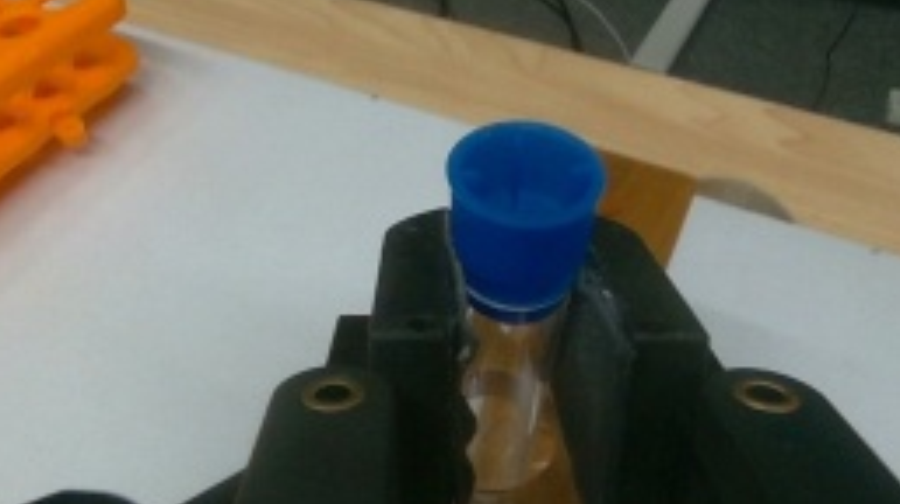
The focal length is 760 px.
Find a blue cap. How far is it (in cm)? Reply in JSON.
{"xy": [527, 176], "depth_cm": 7.0}
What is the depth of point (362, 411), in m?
0.067
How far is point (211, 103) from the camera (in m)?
0.327
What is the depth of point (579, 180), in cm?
6.9
